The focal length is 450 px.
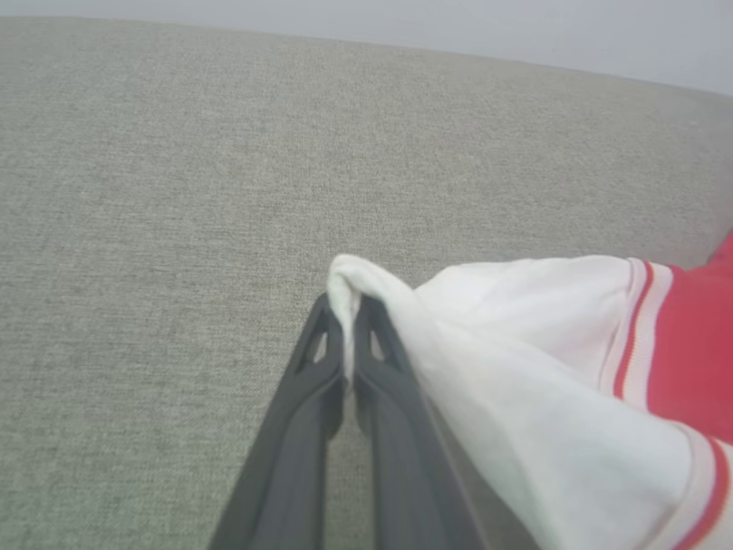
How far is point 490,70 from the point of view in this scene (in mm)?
375

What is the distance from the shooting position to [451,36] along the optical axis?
0.56 meters

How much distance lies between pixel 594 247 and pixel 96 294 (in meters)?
0.23

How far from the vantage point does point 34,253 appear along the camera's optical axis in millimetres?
175

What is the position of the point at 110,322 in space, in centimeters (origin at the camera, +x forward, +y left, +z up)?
(16.0, 9.4, -1.7)

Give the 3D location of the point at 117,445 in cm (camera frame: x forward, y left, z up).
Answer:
(13.6, 7.8, -5.3)

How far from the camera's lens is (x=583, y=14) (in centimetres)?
55.1

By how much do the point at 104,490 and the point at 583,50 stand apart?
69.3 centimetres

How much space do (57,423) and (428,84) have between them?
307 mm

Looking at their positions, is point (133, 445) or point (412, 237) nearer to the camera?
point (133, 445)

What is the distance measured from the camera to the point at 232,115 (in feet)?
0.85

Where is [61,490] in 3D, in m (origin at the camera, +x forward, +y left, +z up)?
(0.127, 0.090, -0.064)

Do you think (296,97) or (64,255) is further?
(296,97)

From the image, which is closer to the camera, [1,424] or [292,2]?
[1,424]

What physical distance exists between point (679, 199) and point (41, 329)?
329 millimetres

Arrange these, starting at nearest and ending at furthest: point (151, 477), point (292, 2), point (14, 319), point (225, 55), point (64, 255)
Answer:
point (151, 477)
point (14, 319)
point (64, 255)
point (225, 55)
point (292, 2)

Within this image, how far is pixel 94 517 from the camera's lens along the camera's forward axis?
12.5 centimetres

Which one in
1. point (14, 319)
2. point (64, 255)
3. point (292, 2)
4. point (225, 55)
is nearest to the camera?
point (14, 319)

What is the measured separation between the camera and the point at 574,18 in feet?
1.82

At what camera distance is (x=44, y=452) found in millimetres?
132

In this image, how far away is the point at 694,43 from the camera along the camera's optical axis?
22.94 inches

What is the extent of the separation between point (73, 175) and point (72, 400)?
119 millimetres

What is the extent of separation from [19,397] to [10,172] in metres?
0.12
